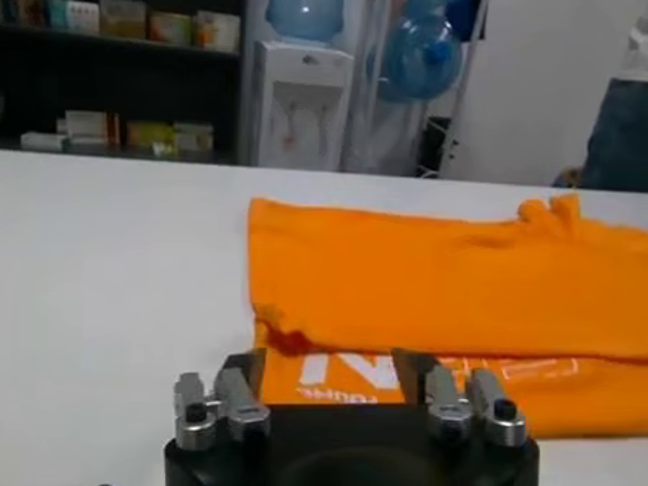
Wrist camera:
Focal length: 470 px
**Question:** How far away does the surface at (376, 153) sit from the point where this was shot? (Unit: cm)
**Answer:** That's 210.7 cm.

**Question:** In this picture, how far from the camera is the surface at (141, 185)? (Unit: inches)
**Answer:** It's about 20.5 in away.

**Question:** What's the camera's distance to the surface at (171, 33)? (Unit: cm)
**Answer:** Estimated at 161.6 cm.

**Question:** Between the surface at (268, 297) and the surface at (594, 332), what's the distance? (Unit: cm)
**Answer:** Approximately 25.7 cm.

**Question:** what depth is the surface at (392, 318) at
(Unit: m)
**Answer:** The depth is 0.348 m.

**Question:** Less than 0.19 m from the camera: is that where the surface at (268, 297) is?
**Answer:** No.

